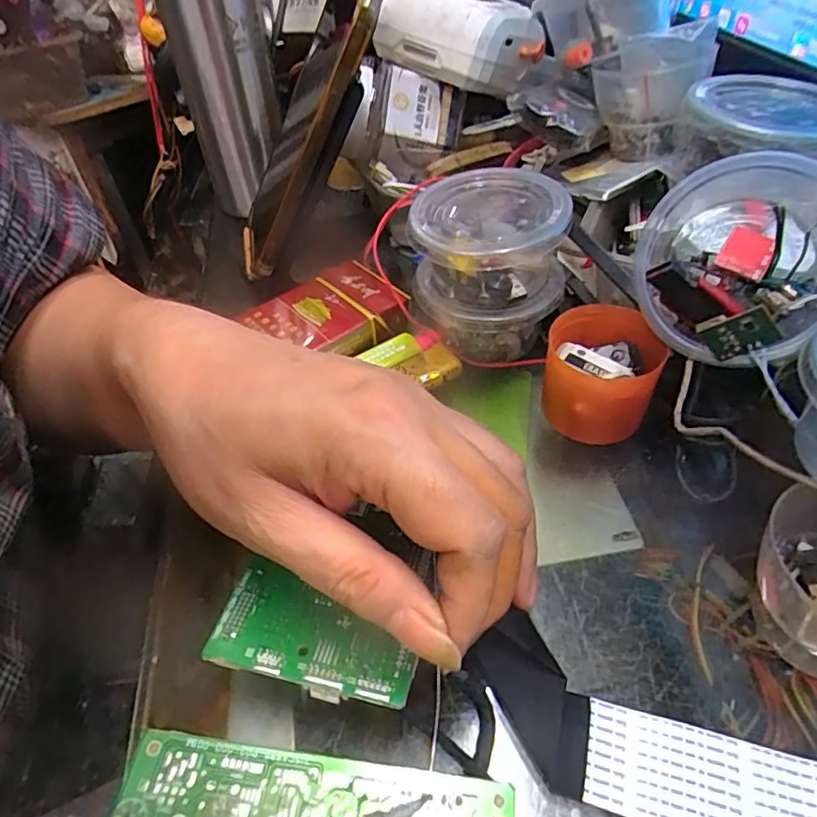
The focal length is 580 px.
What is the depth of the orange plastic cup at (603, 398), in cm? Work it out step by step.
Edge pixels: (604, 303), (604, 446)
Actual size: about 6.8 cm
Apparent size = 446 - 303 = 143 px
Depth = focal length * actual size / apparent size = 580 * 6.8 / 143 = 27.6 cm
